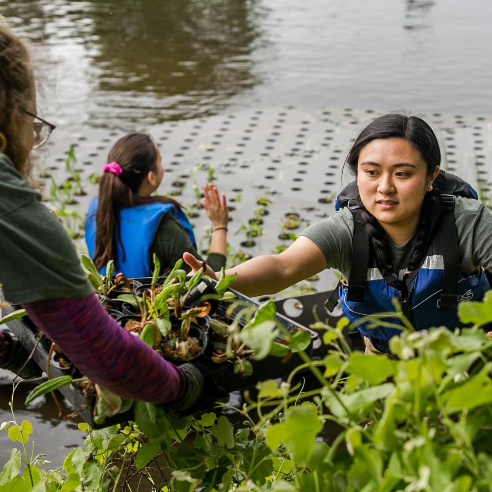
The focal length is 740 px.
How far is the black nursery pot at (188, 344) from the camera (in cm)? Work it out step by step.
Edges: (161, 354), (207, 323)
Real size ~ 9.7 cm
Size in the image = sqrt((207 - 161)**2 + (354 - 323)**2) = 55 px
Distance = focal length * real size / size in the image = 740 * 9.7 / 55 = 130.5 cm
